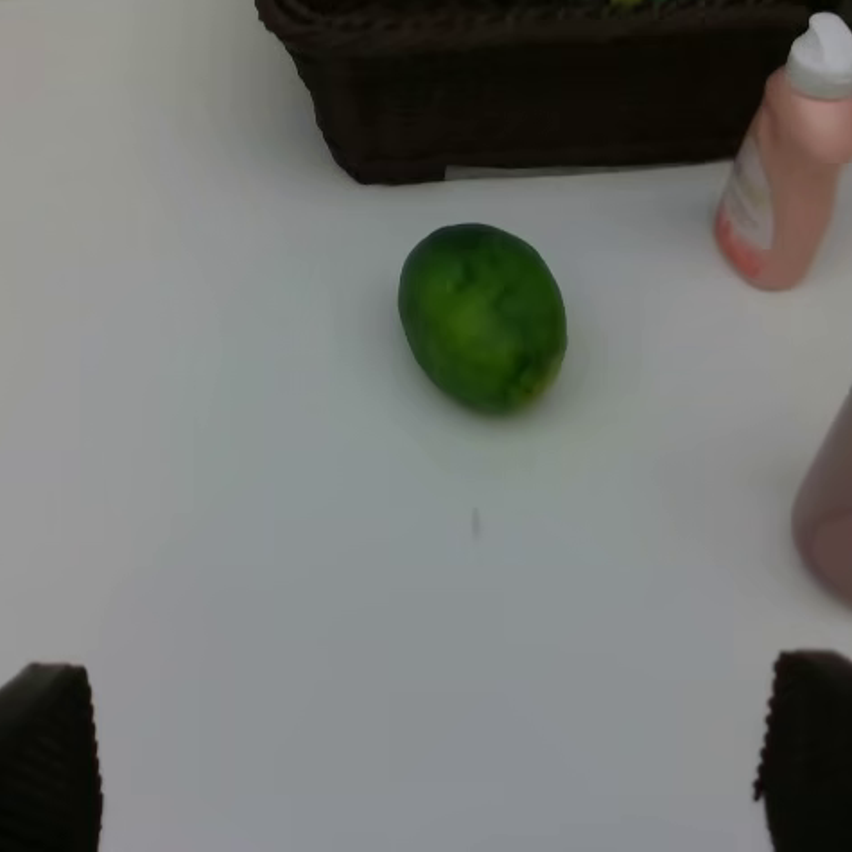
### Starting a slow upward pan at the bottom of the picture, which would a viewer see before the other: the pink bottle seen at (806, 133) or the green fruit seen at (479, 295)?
the green fruit

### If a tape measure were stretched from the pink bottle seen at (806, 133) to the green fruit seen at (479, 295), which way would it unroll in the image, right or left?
left

